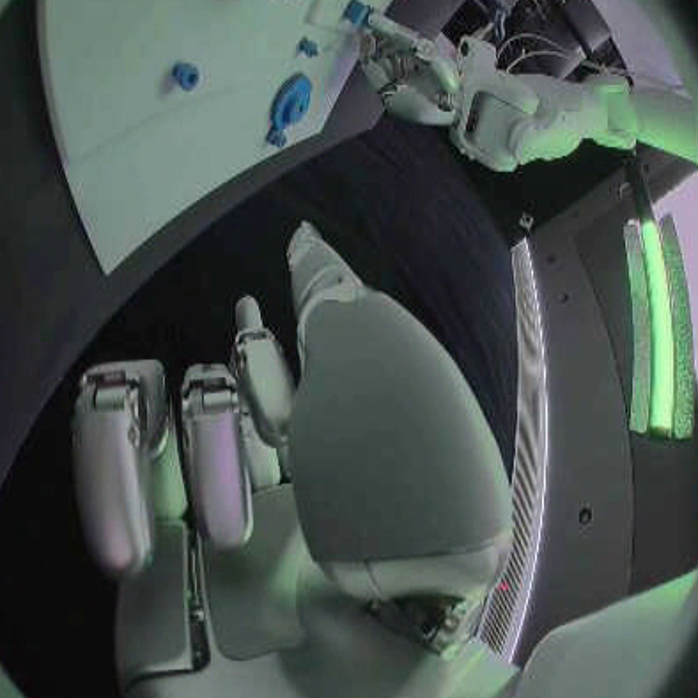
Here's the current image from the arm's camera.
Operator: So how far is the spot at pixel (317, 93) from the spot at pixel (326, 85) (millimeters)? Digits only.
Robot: 19
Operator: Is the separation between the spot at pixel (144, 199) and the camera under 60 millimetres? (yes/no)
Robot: no
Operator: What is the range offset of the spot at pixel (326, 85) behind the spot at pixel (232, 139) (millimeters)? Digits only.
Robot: 73
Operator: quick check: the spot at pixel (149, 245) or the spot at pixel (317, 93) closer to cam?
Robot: spot at pixel (149, 245)
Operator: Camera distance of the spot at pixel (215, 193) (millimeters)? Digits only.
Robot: 244
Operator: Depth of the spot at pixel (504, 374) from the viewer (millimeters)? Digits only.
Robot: 1467
